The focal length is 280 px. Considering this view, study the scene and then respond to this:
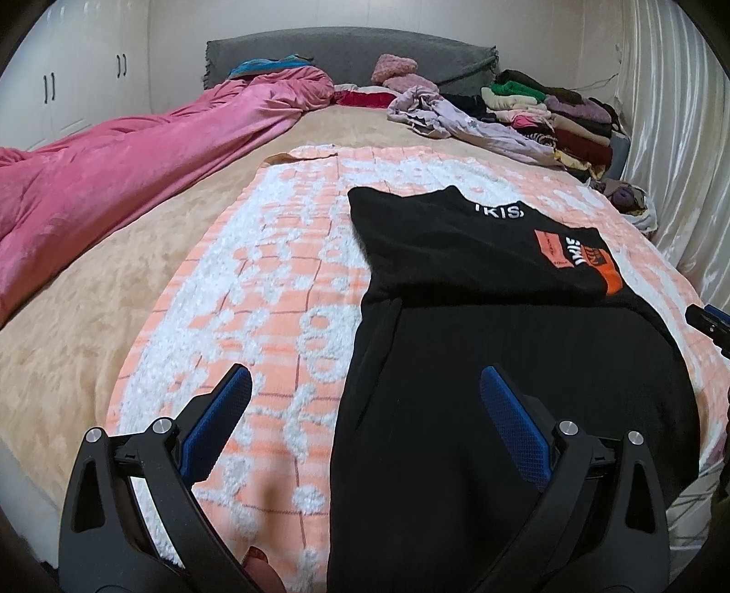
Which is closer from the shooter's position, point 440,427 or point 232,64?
point 440,427

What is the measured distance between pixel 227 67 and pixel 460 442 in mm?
2364

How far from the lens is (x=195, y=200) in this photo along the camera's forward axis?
39.3cm

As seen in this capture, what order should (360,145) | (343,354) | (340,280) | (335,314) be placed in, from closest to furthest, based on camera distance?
1. (343,354)
2. (335,314)
3. (340,280)
4. (360,145)

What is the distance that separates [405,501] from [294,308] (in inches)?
6.57

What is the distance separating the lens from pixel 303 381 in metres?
0.180

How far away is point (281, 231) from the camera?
309mm

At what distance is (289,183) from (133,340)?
334 millimetres

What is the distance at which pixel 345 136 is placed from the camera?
724mm

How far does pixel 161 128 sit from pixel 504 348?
0.742 metres

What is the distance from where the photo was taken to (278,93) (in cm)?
83.0

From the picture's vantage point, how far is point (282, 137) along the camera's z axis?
711mm

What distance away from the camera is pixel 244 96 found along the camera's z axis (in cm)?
63.1

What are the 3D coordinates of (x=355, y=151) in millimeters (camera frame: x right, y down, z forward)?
(-22, -330, 582)

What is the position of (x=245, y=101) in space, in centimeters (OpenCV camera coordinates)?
(-34.2, -55.6, 61.3)

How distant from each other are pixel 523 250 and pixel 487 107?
74.13 inches

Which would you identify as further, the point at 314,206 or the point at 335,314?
the point at 314,206

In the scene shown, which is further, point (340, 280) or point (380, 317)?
point (340, 280)

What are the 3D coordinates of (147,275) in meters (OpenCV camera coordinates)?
(-0.249, -0.023, 0.251)

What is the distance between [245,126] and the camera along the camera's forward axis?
23.00 inches

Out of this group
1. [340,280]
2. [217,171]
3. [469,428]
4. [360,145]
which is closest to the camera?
[469,428]

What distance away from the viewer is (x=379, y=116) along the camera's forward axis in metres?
1.064

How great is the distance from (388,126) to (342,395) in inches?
38.88
